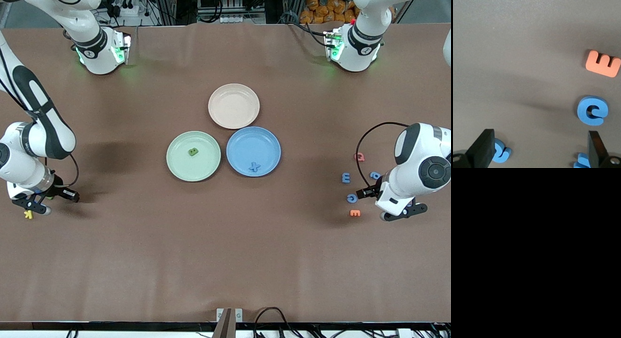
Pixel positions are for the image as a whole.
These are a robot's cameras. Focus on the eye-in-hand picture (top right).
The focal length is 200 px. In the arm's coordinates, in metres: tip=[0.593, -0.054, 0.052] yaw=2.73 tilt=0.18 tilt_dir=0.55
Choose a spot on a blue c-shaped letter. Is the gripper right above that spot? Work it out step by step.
Blue c-shaped letter: pixel (592, 110)
Spot straight below the gripper: (549, 112)
Error right in the picture ≈ 0.046 m
Error up in the picture ≈ 0.007 m
Picture right, in the arm's axes = (cos(yaw), sin(yaw)) = (cos(2.73), sin(2.73)) = (-0.916, 0.400)
Picture up, in the arm's axes = (-sin(yaw), cos(yaw)) = (-0.400, -0.916)
Move = error right × picture right + error up × picture up = 0.046 × (-0.916, 0.400) + 0.007 × (-0.400, -0.916) = (-0.045, 0.012) m
New position = tip + move = (0.593, -0.054) + (-0.045, 0.012) = (0.548, -0.042) m
Distance to move = √((-0.045)² + 0.012²) = 0.047 m
Lined up (within 0.02 m)? 0.047 ≥ 0.02, so no
